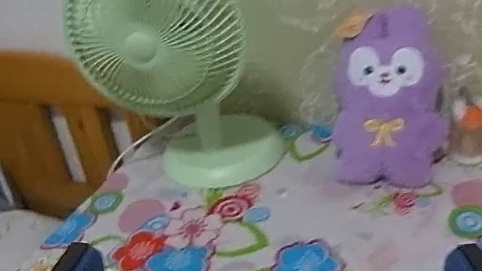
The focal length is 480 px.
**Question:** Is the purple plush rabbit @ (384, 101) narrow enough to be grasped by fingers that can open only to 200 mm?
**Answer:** Yes.

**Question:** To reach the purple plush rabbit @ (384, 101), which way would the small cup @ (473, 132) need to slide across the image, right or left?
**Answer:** left

